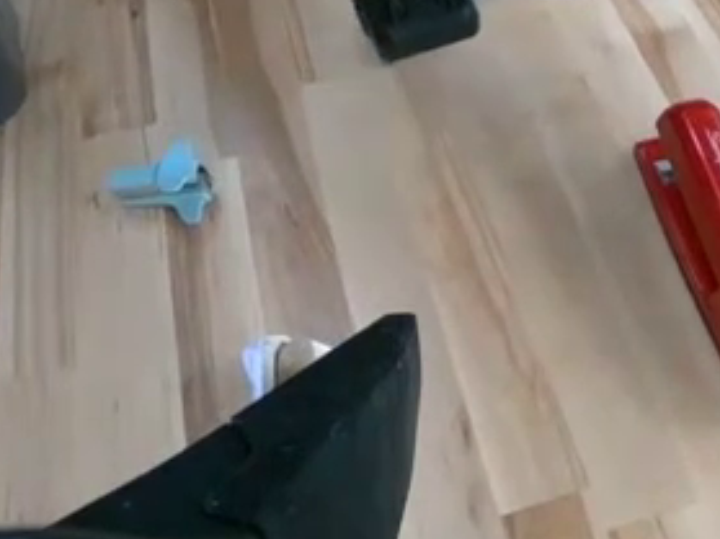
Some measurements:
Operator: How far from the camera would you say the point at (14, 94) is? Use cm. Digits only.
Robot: 55.4
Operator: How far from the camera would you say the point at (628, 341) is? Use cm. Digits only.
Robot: 42.0
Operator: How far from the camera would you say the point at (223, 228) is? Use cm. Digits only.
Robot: 49.3
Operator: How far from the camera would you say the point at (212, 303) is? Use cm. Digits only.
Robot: 46.7
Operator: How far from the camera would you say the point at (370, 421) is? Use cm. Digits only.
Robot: 8.4
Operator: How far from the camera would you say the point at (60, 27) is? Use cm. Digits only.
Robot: 60.0
